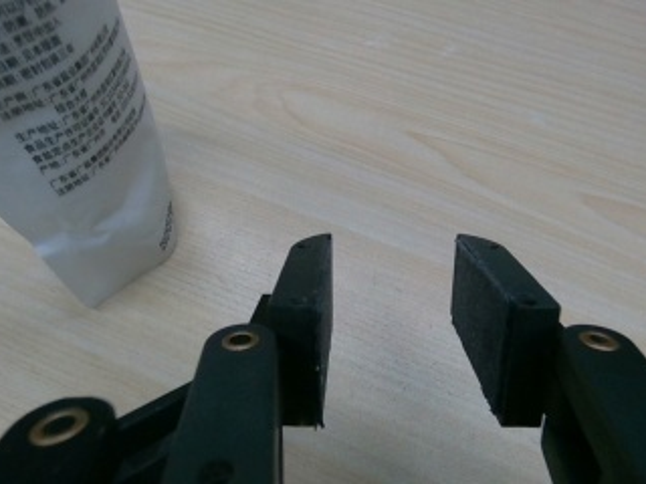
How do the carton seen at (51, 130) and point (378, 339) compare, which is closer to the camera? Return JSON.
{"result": "carton seen at (51, 130)"}
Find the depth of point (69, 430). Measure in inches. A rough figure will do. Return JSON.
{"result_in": 2}
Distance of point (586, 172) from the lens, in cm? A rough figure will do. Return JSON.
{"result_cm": 20}
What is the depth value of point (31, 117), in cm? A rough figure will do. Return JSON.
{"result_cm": 10}
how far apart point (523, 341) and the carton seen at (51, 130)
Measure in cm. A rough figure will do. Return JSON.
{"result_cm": 11}
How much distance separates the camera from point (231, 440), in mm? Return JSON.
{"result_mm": 51}
